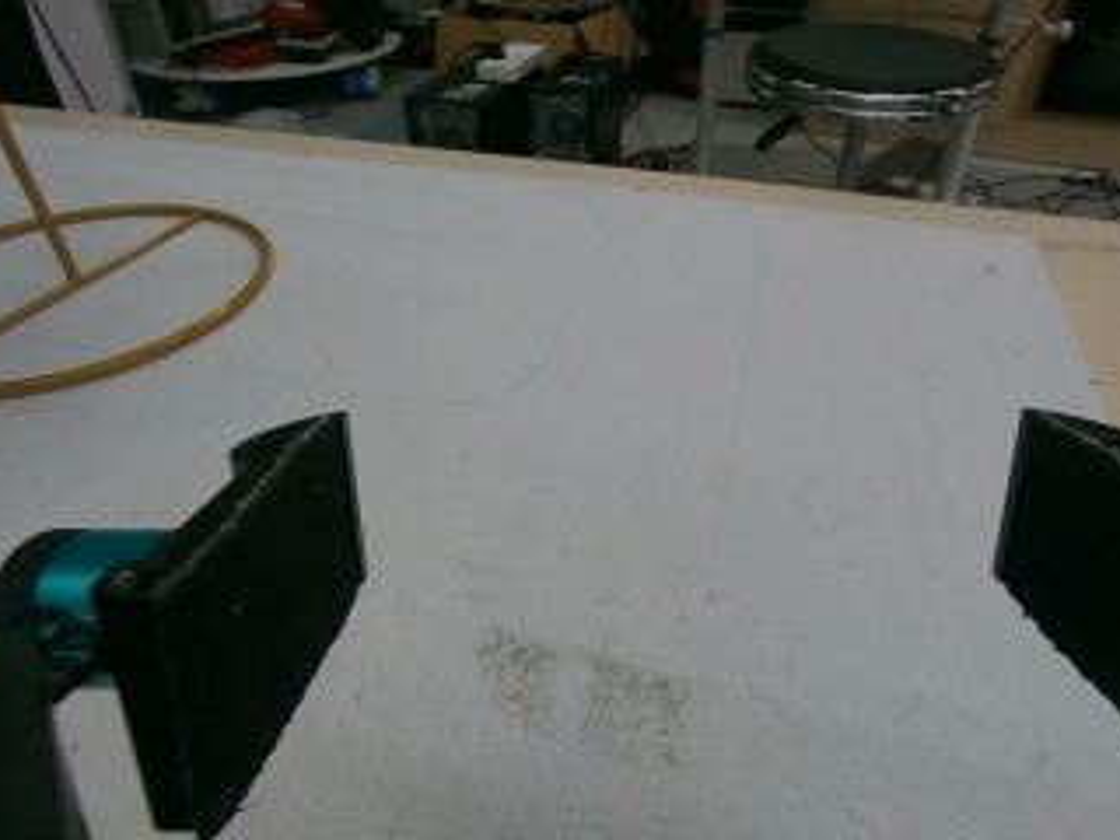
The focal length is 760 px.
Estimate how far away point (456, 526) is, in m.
0.213
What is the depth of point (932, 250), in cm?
35.1
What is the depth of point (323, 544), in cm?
8.7
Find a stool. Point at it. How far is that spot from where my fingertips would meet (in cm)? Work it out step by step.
Where the fingertips would meet: pixel (657, 463), depth ≈ 11.2 cm
Stool: pixel (862, 75), depth ≈ 89.3 cm
Forward = object depth - fingertip depth = 89.3 - 11.2 = 78.1 cm
Right of the fingertips ≈ 30.4 cm
Down from the fingertips ≈ -41.2 cm
Distance = √(forward² + right² + down²) = √(78.1² + 30.4² + (-41.2)²) = 93.4 cm
